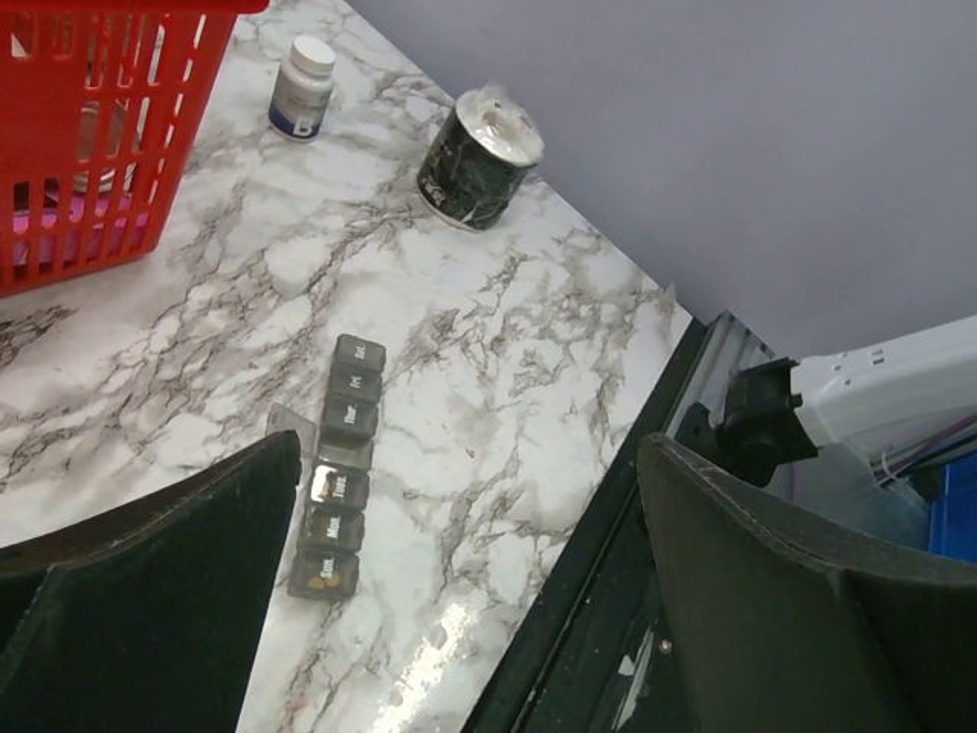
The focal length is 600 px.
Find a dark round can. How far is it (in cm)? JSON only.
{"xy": [486, 145], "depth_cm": 57.0}
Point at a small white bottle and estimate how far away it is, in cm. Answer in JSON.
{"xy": [303, 84], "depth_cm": 54.9}
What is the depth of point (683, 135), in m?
0.717
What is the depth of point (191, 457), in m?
0.386
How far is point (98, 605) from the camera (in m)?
0.074
